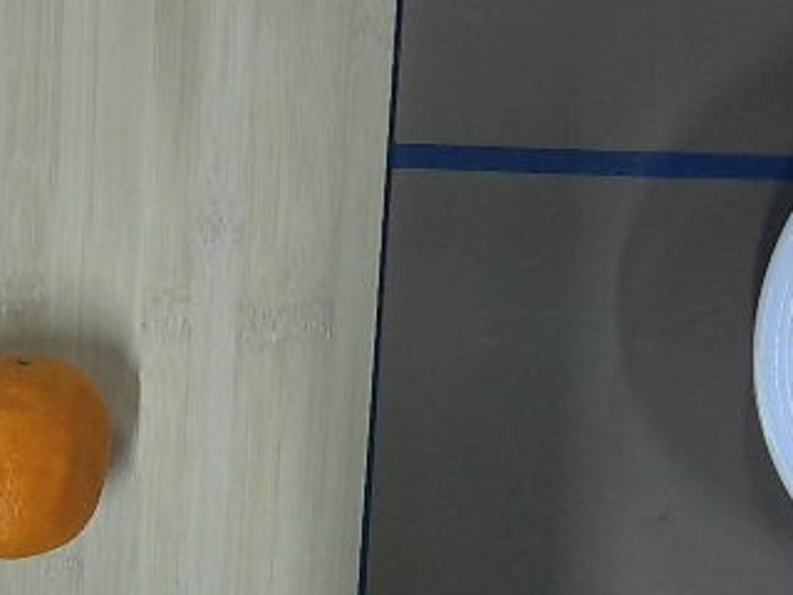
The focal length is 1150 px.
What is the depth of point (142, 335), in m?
0.464
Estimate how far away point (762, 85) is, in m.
0.450
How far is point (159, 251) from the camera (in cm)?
45.8
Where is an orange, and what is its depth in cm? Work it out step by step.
Pixel: (8, 437)
Edge pixels: (8, 355), (8, 556)
Size in the image = 556 - 355 = 201 px
Physical size ~ 7.3 cm
Depth = focal length * physical size / size in the image = 1150 * 7.3 / 201 = 41.8 cm
